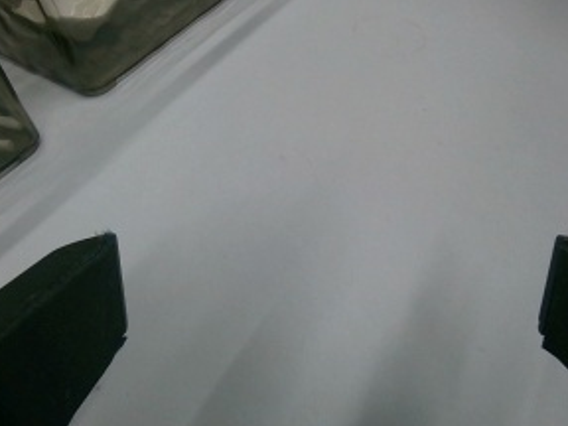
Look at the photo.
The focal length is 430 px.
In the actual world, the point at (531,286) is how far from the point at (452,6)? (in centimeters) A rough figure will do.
roughly 18 centimeters
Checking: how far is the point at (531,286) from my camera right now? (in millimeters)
roughly 146 millimeters
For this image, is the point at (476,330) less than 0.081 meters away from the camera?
no
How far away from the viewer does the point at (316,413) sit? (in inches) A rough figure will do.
roughly 5 inches
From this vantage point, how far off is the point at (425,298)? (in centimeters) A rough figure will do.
roughly 14 centimeters
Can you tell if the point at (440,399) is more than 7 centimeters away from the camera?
yes
